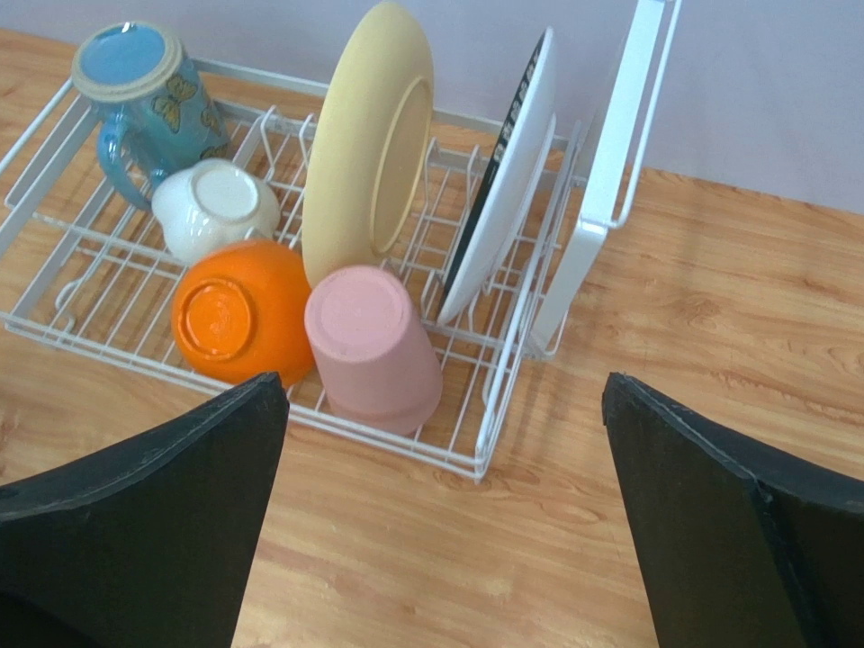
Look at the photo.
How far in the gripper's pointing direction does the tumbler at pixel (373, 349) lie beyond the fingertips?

Estimated 11 cm.

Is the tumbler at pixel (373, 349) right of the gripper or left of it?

Confirmed: left.

